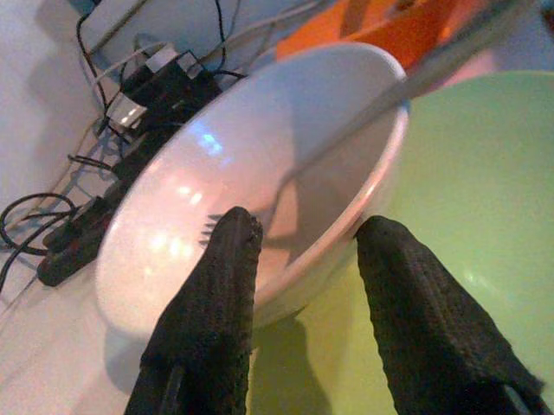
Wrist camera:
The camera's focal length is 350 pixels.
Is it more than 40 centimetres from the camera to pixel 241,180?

no

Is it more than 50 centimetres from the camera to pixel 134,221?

no

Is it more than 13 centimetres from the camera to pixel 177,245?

yes

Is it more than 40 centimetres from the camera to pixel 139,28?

yes

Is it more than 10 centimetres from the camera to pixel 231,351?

no

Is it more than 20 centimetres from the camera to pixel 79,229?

yes

